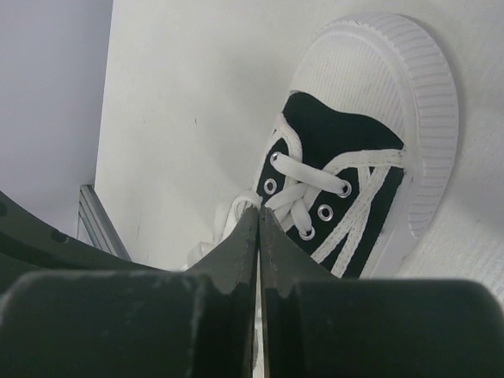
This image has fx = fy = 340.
On which side of the black tongue at (328, 133) does the gripper appear in the picture, right or left?
left
Would the gripper's fingertips pass the black tongue at (328, 133) on a forward move of 0.02m? Yes or no?
no
Hey, the gripper's getting a bit close to the sneaker at (352, 176) — which way should it scoot sideways to line up?
right
